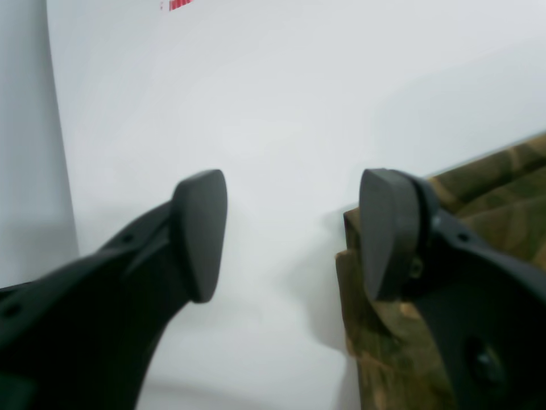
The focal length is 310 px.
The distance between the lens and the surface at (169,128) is 27.6 cm.
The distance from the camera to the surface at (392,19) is 18.8 cm.
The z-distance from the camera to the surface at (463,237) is 7.4 cm.
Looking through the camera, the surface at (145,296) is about 7.8 cm away.
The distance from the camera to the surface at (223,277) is 25.5 cm.
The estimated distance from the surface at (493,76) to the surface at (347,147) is 9.1 cm.
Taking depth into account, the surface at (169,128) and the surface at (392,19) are 19.2 cm apart.
